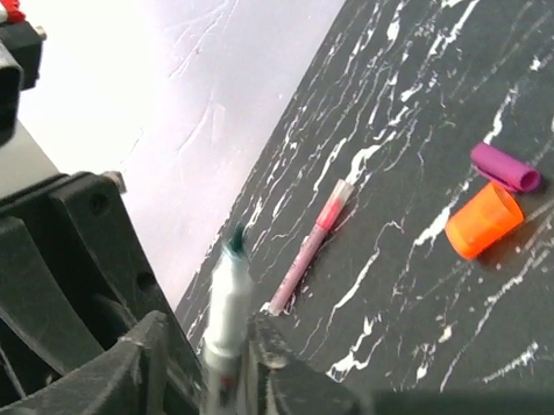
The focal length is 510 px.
**Question:** Which side of the image should the orange cap at (x=491, y=215) move toward to become horizontally centred?
**Answer:** Left

**Question:** From this view, does the orange cap at (x=491, y=215) appear narrower than 10 mm?
**Answer:** No

**Question:** To move the purple cap at (x=495, y=163) onto the spot where the orange cap at (x=491, y=215) is, which way and how far in camera left/right, up/down and forward/back?
**Answer:** Left: 10 mm, then down: 27 mm, then back: 15 mm

